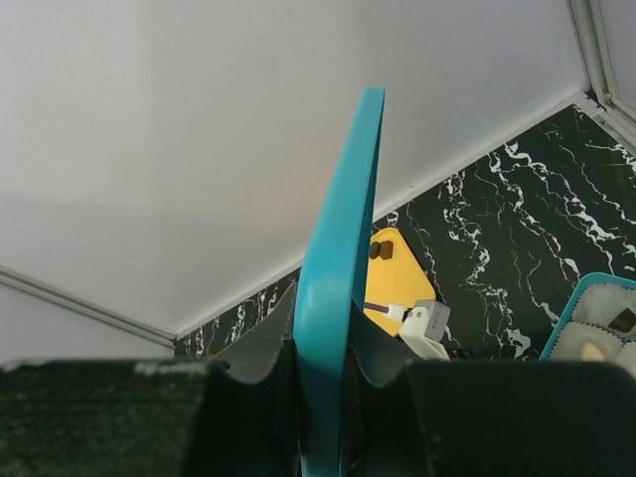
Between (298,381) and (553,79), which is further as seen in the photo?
(553,79)

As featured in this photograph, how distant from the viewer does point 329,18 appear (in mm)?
565

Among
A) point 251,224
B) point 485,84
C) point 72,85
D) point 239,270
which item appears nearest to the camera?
point 72,85

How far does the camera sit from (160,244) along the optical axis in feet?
2.837

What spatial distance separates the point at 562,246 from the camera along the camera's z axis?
0.561 meters

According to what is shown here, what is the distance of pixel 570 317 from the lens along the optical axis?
1.636 feet

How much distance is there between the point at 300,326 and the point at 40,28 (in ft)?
2.181

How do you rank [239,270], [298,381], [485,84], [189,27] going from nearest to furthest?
1. [298,381]
2. [189,27]
3. [485,84]
4. [239,270]

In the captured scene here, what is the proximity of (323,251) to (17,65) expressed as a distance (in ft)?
2.278

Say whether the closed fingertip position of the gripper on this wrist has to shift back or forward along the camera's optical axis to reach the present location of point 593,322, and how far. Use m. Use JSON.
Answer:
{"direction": "forward", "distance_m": 0.319}

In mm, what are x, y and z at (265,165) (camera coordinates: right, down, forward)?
(-107, -147, 741)

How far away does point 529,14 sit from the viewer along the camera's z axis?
23.24 inches

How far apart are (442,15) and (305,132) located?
0.282 metres

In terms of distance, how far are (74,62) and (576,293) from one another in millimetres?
780

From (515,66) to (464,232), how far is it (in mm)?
290

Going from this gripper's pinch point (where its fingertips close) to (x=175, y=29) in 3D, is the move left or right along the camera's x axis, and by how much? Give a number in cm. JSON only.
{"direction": "left", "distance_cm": 20.9}

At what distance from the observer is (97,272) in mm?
915

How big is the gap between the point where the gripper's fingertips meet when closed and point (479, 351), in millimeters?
493

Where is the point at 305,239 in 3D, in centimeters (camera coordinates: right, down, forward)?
(-3.8, -0.6, 90.2)

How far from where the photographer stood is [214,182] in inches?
29.74

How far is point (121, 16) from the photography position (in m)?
0.533

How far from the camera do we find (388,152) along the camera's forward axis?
74.9cm

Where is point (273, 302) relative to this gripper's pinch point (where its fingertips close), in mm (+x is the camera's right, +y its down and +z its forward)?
(-112, 122, 770)

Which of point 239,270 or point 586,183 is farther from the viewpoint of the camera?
point 239,270

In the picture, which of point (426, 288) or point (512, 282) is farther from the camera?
point (426, 288)

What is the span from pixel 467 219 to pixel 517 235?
96 mm

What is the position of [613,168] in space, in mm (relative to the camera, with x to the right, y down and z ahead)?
(432, -110, 570)
